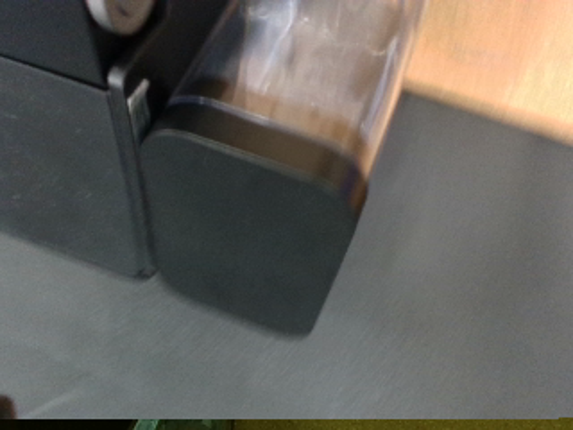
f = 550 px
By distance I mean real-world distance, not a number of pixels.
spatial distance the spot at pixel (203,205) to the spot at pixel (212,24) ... 7.3 centimetres
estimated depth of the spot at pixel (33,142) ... 19.8 centimetres
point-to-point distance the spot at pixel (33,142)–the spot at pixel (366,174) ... 11.9 centimetres
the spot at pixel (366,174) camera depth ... 18.6 centimetres
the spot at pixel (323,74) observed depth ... 20.4 centimetres
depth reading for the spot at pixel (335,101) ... 19.5 centimetres
